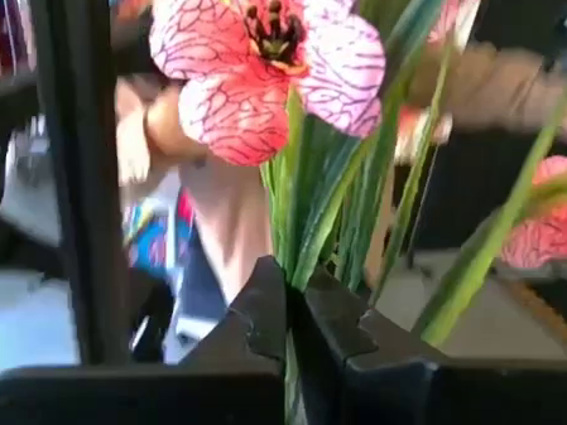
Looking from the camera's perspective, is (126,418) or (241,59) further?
(241,59)

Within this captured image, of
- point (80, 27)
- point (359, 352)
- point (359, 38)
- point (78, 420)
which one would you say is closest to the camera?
point (78, 420)

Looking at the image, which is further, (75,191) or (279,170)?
(75,191)

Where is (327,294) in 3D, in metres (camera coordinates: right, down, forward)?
(0.008, 0.016, 0.082)

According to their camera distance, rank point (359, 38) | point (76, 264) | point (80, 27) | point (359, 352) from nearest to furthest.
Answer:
1. point (359, 352)
2. point (359, 38)
3. point (80, 27)
4. point (76, 264)

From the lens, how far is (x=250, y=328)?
2.59 inches

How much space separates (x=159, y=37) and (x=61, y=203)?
0.353ft

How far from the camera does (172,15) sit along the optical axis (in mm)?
83

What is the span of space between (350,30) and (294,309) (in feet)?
0.192

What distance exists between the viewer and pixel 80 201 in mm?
162

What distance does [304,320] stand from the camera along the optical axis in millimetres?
82

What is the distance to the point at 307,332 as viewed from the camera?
0.267 feet

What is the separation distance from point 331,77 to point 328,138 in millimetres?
12

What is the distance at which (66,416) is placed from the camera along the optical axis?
1.30 inches

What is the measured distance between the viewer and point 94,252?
178 mm

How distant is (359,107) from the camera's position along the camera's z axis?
0.282 ft

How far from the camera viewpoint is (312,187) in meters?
0.093

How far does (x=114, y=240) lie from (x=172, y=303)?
0.375m

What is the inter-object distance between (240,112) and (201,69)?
1.2 cm

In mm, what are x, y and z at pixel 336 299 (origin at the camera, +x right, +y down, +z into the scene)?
(10, 17, 79)

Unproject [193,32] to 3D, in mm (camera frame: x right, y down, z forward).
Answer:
(-19, -38, 84)

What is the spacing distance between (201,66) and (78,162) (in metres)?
0.095

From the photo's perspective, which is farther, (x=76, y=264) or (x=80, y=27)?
(x=76, y=264)
